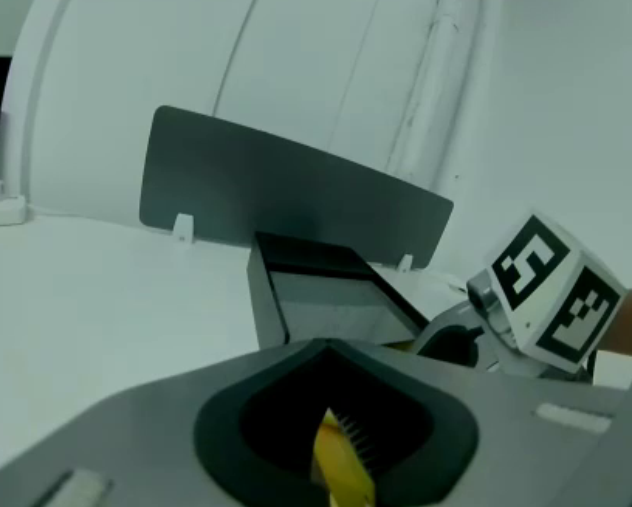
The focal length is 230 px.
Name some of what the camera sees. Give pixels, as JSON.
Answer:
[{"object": "box wall", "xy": [340, 487]}]

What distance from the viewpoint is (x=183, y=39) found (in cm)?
35.6

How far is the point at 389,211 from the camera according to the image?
58.3 centimetres

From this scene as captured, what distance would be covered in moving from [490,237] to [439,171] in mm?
328

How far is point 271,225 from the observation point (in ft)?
1.647

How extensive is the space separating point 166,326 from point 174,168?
0.956 ft

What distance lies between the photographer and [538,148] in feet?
1.893

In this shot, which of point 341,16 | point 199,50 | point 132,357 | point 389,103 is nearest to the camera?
point 132,357

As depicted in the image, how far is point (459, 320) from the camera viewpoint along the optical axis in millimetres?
192

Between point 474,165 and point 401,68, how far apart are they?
20.54 inches

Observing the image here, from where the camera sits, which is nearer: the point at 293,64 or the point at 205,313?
the point at 205,313

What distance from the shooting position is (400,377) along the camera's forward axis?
0.070 meters

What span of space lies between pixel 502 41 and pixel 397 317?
128.1 centimetres

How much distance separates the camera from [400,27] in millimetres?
479

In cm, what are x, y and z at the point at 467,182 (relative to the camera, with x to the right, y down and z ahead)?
(63.5, -28.8, 84.1)

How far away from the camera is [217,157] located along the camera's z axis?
0.400m

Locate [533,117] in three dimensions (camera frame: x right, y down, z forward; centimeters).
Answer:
(81.0, -48.3, 57.4)

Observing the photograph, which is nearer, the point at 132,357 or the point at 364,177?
the point at 132,357
